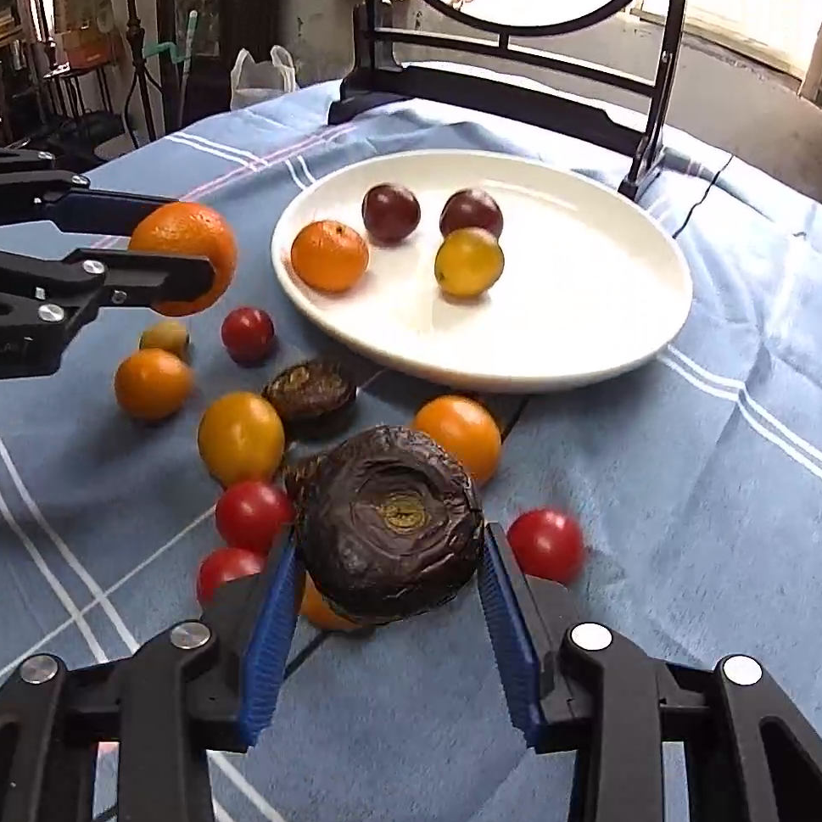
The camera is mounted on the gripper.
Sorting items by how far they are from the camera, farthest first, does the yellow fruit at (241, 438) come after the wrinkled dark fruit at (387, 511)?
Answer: no
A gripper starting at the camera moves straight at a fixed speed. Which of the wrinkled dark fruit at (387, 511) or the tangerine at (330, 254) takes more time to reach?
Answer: the tangerine
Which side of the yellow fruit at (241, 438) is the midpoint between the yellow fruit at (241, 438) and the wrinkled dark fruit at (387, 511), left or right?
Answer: right
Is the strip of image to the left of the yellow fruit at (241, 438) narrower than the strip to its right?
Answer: yes
